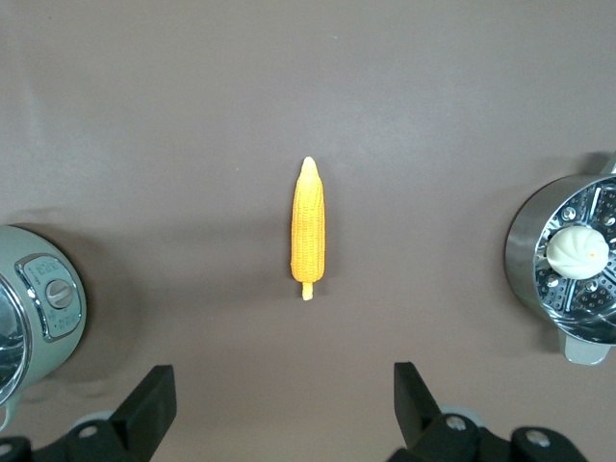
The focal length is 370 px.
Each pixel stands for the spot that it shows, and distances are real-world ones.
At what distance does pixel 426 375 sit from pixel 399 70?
468mm

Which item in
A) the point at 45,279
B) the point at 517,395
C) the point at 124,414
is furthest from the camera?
the point at 517,395

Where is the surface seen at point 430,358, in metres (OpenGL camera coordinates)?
(0.191, -0.201, -0.590)

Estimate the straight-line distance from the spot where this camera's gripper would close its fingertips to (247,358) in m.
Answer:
0.465

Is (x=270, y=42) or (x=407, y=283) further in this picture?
(x=407, y=283)

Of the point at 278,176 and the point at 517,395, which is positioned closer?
the point at 278,176

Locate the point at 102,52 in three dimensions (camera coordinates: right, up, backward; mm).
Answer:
(-299, 259, -531)

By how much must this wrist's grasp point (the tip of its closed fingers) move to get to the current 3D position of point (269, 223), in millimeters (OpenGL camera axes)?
(-50, 73, -401)

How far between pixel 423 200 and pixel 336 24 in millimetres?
280

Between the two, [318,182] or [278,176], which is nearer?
[318,182]

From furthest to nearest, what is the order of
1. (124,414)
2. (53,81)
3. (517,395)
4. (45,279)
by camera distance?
(517,395)
(53,81)
(45,279)
(124,414)

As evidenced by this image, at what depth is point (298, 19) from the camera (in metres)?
0.518

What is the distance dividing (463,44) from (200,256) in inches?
19.30

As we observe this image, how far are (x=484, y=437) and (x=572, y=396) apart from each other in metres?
0.651

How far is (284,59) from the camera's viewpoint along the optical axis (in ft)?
1.728

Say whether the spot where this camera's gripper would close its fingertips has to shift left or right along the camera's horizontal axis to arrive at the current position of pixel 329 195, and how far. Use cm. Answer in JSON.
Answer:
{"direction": "right", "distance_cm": 3.9}

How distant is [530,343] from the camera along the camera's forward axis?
0.583 metres

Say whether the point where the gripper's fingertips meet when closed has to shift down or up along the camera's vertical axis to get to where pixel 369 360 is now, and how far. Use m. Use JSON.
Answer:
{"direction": "down", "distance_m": 0.144}

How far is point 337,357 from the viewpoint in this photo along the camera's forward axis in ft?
1.946

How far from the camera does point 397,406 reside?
0.164 m

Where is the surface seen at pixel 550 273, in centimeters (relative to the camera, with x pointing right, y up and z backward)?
(34.9, -6.0, -53.7)

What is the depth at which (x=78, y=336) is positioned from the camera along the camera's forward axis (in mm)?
556

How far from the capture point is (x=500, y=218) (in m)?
0.553

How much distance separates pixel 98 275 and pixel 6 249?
0.416 ft

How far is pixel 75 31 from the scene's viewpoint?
52.8 cm

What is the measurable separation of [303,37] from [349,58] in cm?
7.1

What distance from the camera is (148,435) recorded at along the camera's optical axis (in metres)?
0.130
